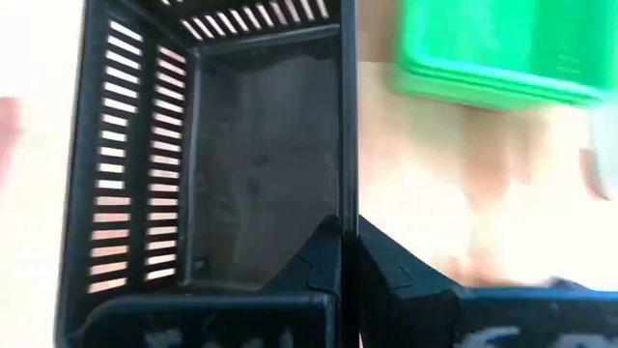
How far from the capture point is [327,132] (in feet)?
0.522

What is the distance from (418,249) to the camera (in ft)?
0.691

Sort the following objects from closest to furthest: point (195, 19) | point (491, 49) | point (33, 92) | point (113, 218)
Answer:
point (113, 218) < point (195, 19) < point (33, 92) < point (491, 49)

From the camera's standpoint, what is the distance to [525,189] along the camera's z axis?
22.1 centimetres

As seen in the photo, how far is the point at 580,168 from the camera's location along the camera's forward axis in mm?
226

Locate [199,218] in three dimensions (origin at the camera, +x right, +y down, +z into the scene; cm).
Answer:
(-6.2, 2.4, 17.2)

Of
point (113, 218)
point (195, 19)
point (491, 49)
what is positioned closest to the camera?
point (113, 218)

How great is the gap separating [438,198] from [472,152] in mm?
42

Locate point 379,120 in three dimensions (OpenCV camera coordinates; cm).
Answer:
(4.7, -3.8, 21.7)

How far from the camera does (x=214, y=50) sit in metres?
0.183

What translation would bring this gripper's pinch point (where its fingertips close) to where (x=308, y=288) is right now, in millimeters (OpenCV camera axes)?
(-11, 3, -50)

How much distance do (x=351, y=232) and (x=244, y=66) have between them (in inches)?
4.99

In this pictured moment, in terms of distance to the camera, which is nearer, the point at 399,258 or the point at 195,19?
the point at 399,258

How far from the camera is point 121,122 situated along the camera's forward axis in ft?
0.473

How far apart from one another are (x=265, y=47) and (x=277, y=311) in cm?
16.7

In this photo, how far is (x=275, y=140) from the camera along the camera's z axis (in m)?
0.166

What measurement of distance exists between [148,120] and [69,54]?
0.341 ft

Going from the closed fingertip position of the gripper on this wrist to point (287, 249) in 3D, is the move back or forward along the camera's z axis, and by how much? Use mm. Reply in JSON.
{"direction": "forward", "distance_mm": 48}

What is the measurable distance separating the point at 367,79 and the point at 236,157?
0.110 m

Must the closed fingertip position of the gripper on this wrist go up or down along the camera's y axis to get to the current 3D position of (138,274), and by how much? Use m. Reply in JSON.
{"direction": "down", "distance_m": 0.028}

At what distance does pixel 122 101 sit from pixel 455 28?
0.732 ft

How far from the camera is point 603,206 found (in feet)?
0.737

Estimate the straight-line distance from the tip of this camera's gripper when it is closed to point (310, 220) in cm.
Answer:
4.8

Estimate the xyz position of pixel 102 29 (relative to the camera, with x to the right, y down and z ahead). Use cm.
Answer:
(-9.4, -6.5, 13.9)

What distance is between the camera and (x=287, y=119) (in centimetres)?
16.6

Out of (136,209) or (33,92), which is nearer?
(136,209)

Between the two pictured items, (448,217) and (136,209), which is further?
(448,217)
